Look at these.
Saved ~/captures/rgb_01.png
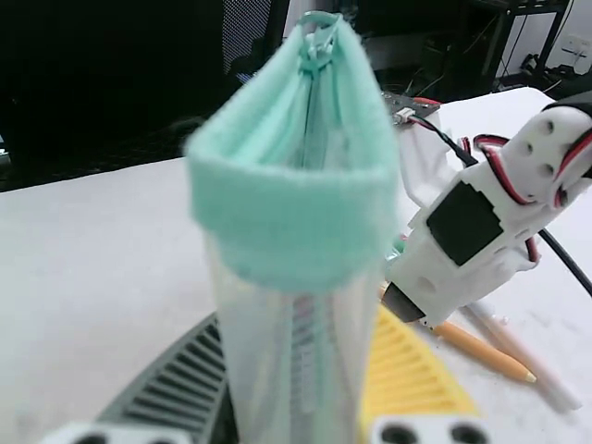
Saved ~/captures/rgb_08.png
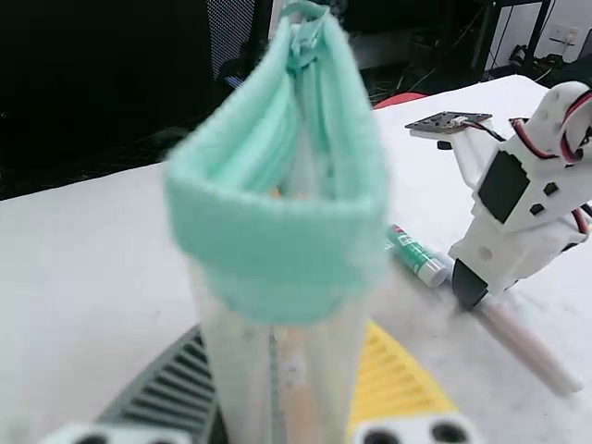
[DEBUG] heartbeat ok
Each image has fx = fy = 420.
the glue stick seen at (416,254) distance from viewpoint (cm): 33.3
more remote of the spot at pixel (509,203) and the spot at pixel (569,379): spot at pixel (569,379)
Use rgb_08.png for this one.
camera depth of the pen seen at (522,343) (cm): 28.4
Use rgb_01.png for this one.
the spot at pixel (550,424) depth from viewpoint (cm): 25.6
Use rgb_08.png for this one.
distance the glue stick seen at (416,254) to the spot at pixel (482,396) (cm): 11.2
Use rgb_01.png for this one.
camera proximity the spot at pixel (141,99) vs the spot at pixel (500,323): spot at pixel (500,323)
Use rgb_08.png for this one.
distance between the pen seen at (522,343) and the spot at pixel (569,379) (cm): 3.3
